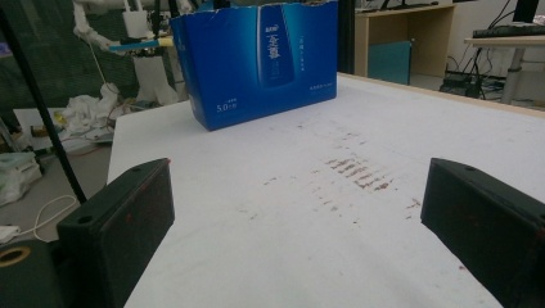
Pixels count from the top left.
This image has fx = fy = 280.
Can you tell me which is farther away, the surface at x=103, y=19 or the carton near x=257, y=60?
The surface at x=103, y=19.
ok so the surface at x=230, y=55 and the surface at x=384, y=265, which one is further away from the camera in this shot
The surface at x=230, y=55.
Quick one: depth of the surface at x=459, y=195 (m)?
0.083 m.
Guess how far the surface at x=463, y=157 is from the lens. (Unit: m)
0.298 m.
